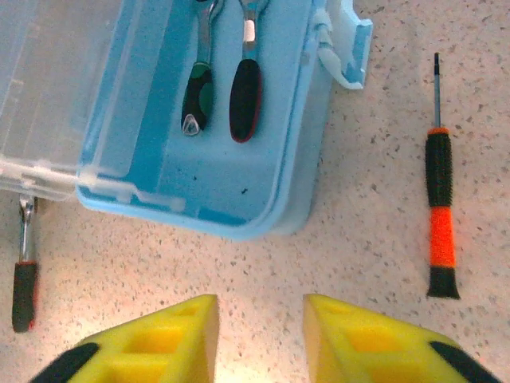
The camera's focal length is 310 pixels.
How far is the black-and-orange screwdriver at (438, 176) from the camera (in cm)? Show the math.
Actual size ≈ 1.4 cm
Edge pixels: (426, 177), (452, 175)
Apparent size = √((452 - 426)² + (177 - 175)²) = 26 px
Distance from the camera = focal length × actual size / apparent size = 310 × 1.4 / 26 = 16.7 cm
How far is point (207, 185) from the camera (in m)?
0.247
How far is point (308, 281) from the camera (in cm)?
20.2
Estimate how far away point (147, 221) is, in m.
0.271
